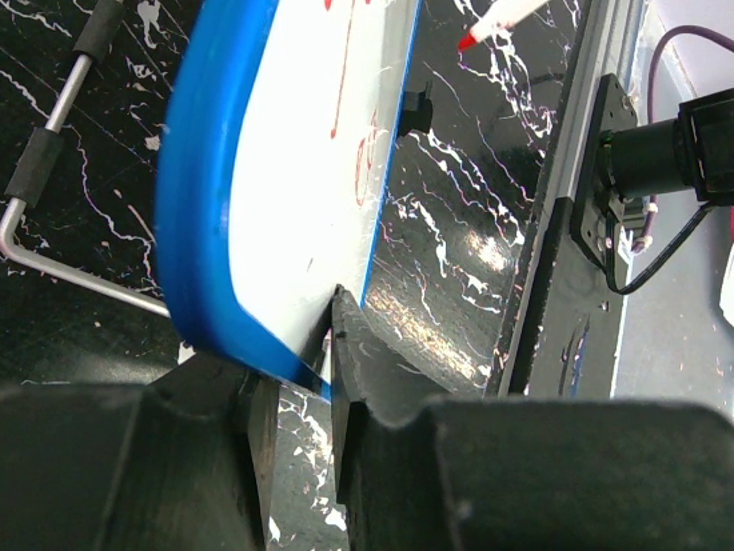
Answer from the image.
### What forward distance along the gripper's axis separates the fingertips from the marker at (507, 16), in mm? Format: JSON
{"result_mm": 52}

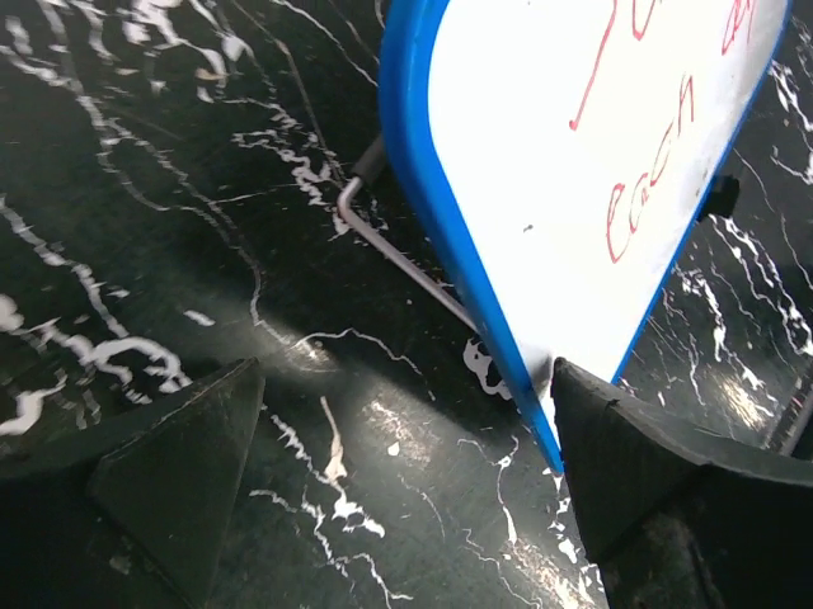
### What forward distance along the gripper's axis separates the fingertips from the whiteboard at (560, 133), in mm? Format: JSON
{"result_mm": 12}

